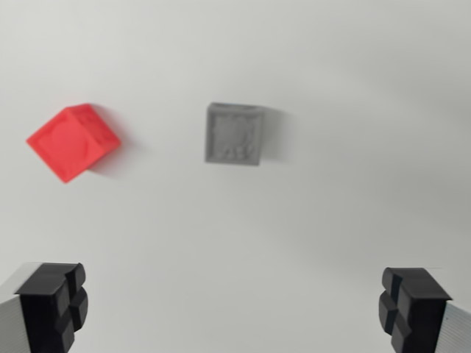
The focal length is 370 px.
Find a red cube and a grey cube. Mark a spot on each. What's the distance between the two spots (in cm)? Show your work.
Red cube: at (76, 137), depth: about 35.8 cm
Grey cube: at (234, 124), depth: about 35.5 cm
Offset in the image plane: about 15.2 cm
Depth offset = 35.8 - 35.5 = 0.3 cm
Straight-line distance = sqrt(offset in the image plane^2 + depth offset^2) = sqrt(15.2^2 + 0.3^2) = 15.2 cm
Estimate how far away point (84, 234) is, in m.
0.441
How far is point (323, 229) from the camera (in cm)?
43.9
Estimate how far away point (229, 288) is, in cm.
46.1
